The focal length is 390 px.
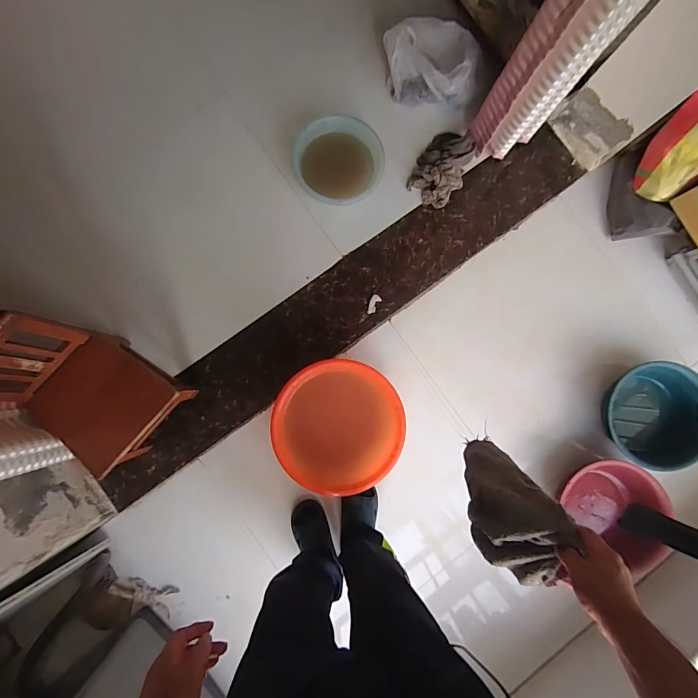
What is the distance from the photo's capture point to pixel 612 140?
131.3 cm

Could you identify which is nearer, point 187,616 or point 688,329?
point 187,616

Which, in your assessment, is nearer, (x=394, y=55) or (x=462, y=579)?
(x=394, y=55)

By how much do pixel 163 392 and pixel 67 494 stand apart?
0.460 metres

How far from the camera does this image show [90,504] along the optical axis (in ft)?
3.791

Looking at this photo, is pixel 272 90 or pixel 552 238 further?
pixel 272 90

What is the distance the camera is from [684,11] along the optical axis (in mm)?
1051

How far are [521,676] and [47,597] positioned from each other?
156.6 centimetres

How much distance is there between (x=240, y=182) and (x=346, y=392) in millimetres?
816

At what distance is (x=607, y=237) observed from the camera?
143.6 cm

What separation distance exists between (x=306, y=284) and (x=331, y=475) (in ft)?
2.116

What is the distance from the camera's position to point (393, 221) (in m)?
1.389

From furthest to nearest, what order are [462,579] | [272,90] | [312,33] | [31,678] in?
1. [462,579]
2. [272,90]
3. [312,33]
4. [31,678]

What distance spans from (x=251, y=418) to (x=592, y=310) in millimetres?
1314

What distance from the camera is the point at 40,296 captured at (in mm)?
1322

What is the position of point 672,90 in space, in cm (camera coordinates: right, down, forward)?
(93.8, -75.0, 113.2)

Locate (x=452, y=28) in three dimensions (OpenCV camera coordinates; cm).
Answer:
(35.0, -108.5, 131.4)

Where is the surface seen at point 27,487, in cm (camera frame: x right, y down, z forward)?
(-84.7, 36.4, 100.3)

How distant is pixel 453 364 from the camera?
144.2cm

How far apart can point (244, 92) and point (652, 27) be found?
152.0 cm

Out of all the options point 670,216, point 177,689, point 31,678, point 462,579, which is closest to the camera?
point 177,689

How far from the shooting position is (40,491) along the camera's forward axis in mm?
1029

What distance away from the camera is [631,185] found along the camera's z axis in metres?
1.372
